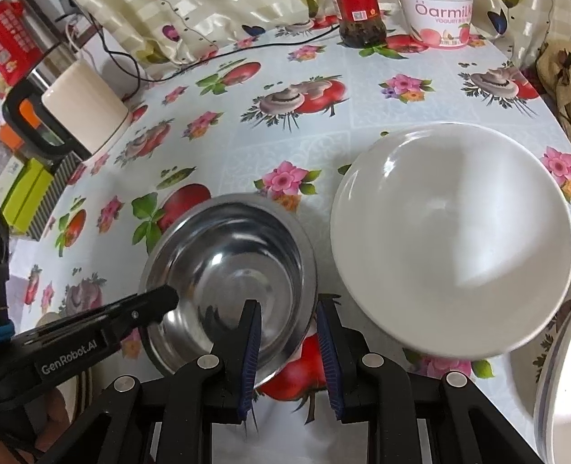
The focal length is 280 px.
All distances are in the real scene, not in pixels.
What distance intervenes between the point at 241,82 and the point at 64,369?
38.7 centimetres

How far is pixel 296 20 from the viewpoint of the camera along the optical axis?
1.308 ft

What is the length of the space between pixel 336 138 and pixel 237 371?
211mm

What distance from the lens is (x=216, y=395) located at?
0.066 metres

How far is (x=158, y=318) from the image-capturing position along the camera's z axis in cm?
15.7

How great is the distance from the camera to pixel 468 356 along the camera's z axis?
0.071 metres

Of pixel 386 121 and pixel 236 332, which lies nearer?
pixel 236 332

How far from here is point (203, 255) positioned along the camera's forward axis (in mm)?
184

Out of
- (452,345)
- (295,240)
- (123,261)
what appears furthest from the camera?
(123,261)

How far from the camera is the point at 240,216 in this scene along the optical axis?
17.3 cm

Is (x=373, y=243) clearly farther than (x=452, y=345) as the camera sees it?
Yes

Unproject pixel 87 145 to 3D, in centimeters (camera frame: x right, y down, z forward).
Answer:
(-36.1, -15.9, 39.8)

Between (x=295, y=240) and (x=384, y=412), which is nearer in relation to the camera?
(x=384, y=412)

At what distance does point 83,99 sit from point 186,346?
1.501 feet

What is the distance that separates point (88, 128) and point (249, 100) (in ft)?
1.031

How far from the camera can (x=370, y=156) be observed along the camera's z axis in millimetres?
126

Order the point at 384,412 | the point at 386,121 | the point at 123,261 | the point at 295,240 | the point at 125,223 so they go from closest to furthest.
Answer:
the point at 384,412, the point at 295,240, the point at 386,121, the point at 123,261, the point at 125,223

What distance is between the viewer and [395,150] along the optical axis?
0.125 metres

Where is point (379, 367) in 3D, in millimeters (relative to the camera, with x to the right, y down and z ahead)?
(28, 40, 73)

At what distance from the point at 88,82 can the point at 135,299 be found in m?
0.445

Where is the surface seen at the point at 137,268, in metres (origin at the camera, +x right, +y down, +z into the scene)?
(-0.145, 0.036, 0.245)

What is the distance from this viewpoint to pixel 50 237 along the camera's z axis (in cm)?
37.7

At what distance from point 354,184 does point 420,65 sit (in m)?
0.249
